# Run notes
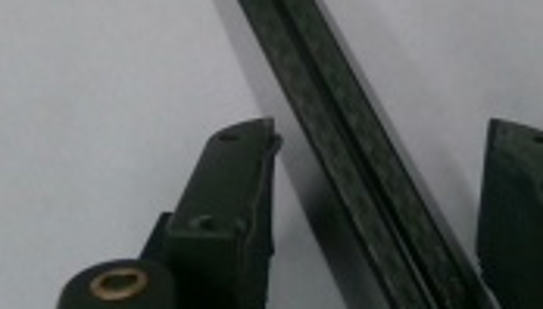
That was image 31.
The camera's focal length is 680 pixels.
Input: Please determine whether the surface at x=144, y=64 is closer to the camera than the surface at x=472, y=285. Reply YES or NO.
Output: NO
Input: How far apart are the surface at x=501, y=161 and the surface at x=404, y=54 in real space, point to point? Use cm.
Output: approximately 4.0 centimetres
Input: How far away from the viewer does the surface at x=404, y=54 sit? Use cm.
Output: approximately 11.9 centimetres
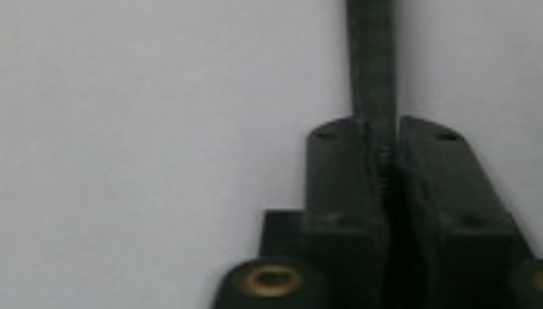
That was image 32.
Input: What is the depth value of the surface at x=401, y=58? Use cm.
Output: approximately 11.7 centimetres
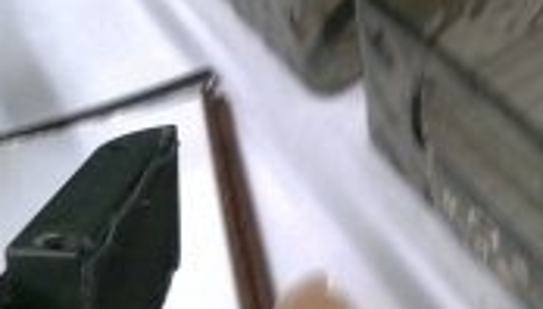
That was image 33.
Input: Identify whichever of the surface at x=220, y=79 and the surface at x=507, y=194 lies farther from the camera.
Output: the surface at x=220, y=79
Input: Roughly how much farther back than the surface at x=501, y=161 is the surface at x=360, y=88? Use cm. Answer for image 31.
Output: approximately 3.1 centimetres
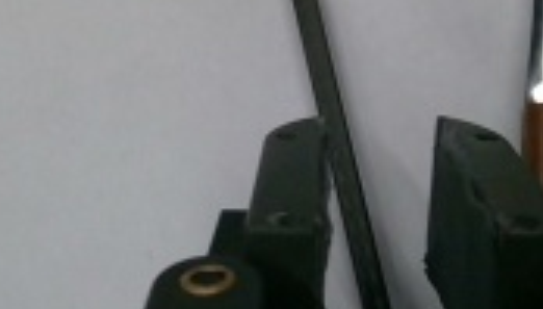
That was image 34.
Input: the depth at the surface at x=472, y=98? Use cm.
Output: approximately 13.6 centimetres
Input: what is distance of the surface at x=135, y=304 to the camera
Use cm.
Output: approximately 13.3 centimetres
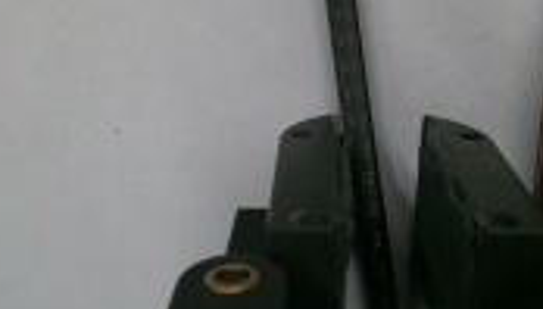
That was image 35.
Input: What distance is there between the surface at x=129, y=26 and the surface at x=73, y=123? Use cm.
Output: approximately 2.0 centimetres
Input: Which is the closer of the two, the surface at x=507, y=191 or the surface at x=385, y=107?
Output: the surface at x=507, y=191
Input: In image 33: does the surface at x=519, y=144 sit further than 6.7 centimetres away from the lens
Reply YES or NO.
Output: YES
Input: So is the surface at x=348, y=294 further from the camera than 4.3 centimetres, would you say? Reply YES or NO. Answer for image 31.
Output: YES
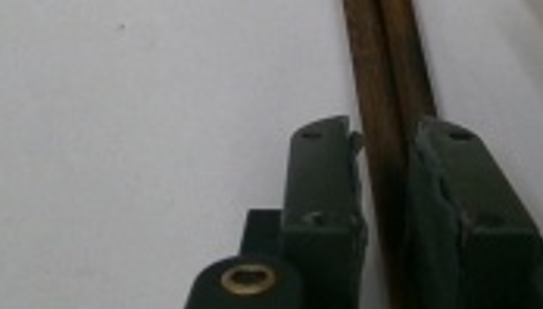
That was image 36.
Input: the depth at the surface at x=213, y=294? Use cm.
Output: approximately 6.8 centimetres
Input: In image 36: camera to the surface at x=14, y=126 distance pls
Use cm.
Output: approximately 13.4 centimetres
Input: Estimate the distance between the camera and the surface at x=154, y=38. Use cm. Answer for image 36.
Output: approximately 13.5 centimetres
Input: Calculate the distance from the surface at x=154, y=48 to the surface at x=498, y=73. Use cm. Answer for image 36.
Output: approximately 6.6 centimetres
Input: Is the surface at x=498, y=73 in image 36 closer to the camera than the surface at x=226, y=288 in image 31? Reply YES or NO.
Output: NO
